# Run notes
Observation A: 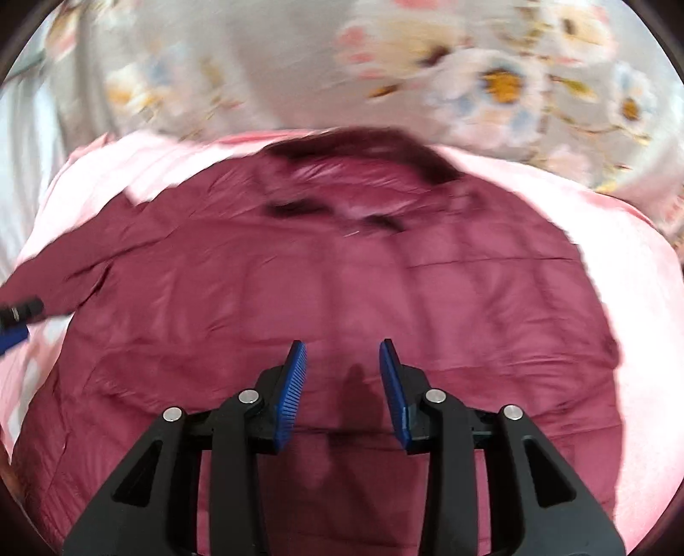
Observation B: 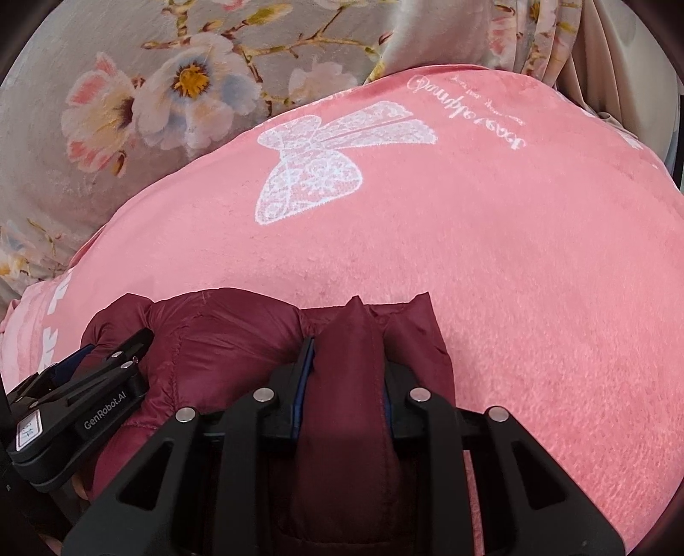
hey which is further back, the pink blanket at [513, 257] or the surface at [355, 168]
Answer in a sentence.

The surface at [355, 168] is further.

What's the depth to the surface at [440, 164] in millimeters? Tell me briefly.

About 215 mm from the camera.

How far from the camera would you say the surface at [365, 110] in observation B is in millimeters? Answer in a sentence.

I'd estimate 338 mm.

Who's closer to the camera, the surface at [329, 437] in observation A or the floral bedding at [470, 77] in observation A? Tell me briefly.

Looks like the surface at [329, 437] in observation A.

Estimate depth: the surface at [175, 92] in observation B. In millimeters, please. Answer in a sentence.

It's roughly 273 mm from the lens.

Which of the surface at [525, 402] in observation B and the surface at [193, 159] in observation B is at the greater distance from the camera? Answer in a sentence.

The surface at [193, 159] in observation B sits farther back.

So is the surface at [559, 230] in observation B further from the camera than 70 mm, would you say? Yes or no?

Yes

